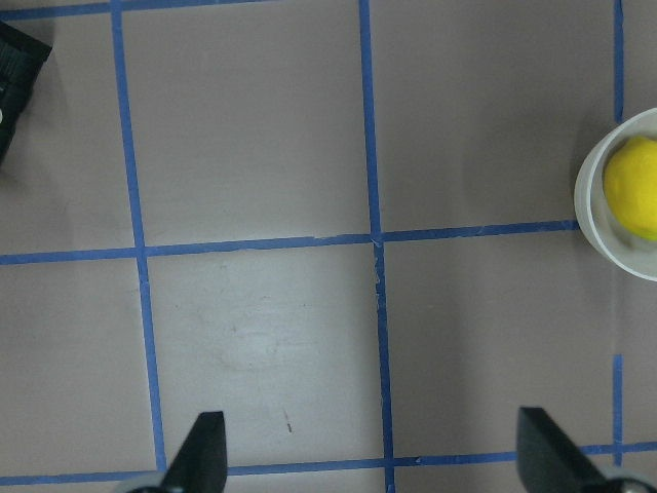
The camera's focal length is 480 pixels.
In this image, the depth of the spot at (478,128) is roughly 18.4 inches.
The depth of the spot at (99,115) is 18.5 inches.
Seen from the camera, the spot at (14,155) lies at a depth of 18.7 inches.
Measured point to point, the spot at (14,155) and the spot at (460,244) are 17.9 inches apart.
